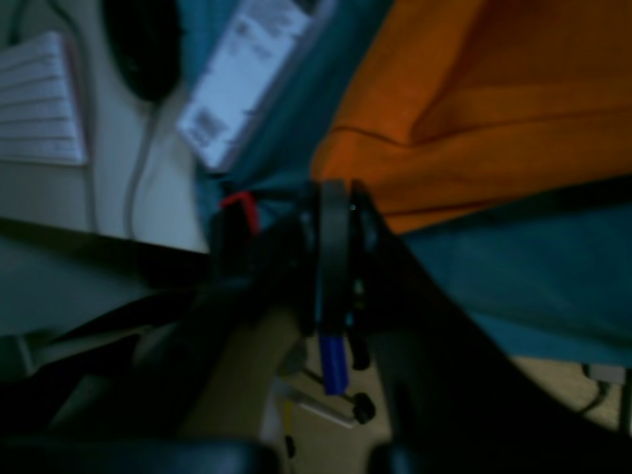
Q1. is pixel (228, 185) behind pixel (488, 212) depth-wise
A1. Yes

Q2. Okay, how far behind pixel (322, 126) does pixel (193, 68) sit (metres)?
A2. 0.051

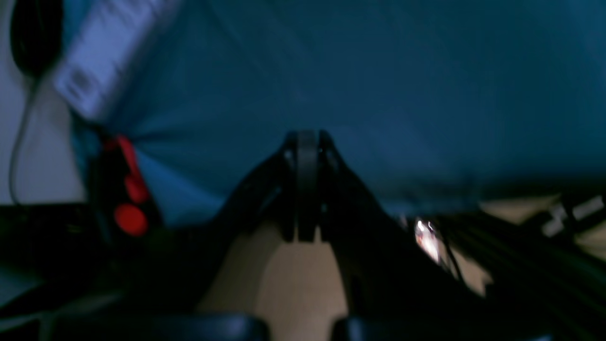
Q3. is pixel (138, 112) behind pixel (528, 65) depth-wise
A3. Yes

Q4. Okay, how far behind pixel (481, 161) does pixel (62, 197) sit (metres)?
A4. 0.079

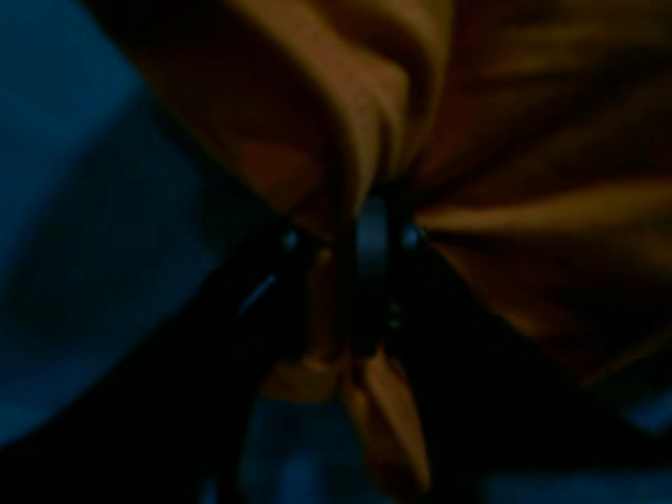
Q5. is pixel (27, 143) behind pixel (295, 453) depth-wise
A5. No

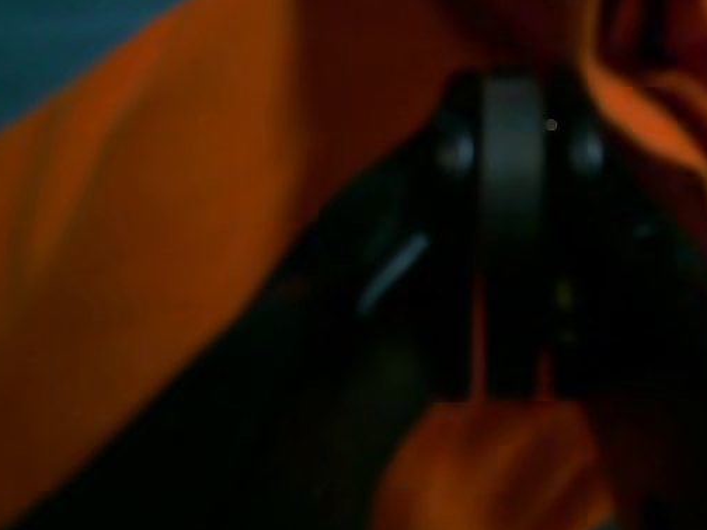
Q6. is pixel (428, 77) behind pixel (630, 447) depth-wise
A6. Yes

